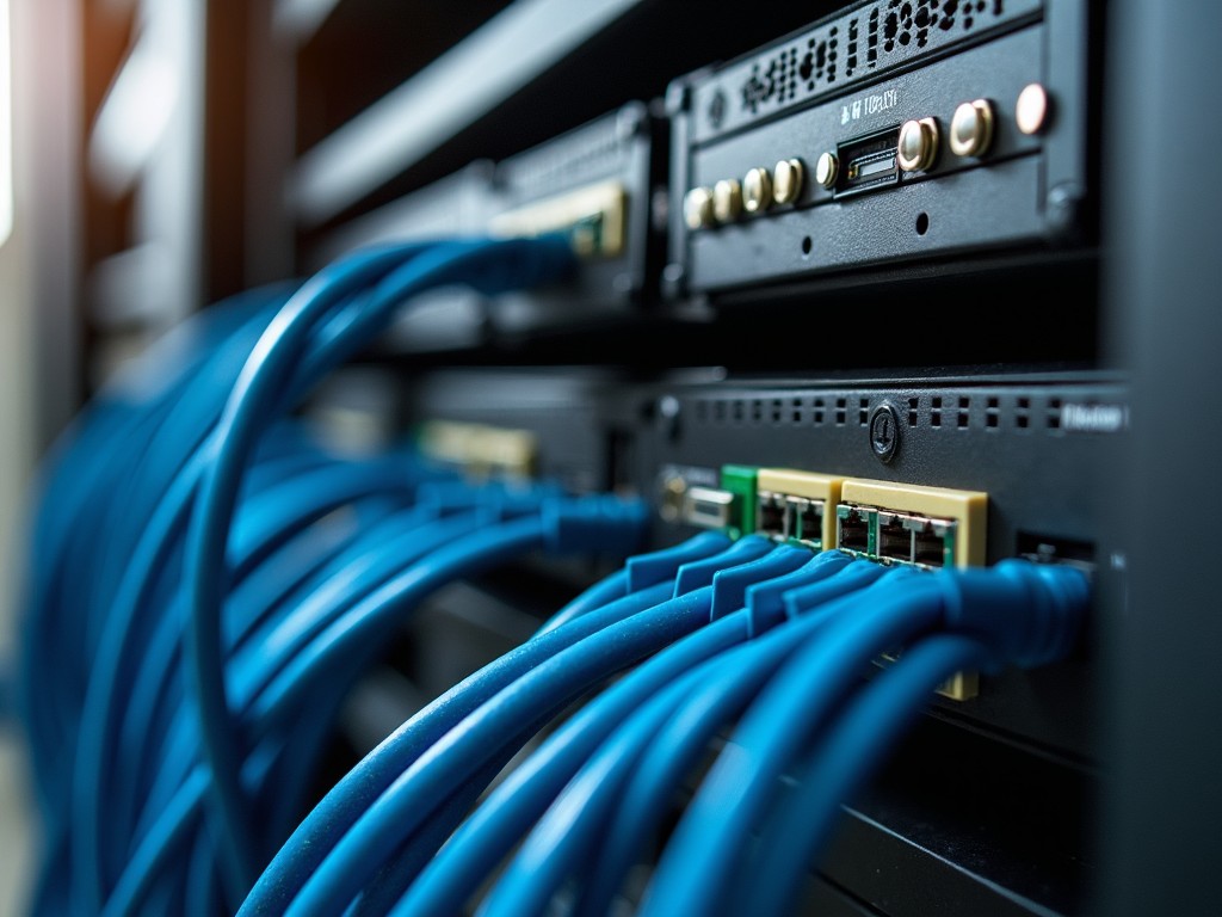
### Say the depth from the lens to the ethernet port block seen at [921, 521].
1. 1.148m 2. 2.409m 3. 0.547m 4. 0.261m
4

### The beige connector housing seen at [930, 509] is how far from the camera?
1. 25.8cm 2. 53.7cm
1

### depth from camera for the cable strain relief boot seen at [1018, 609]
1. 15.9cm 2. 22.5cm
2

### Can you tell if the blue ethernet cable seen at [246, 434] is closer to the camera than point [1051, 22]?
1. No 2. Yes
1

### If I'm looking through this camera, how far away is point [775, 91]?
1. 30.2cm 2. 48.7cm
1

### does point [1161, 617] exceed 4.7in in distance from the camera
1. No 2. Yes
2

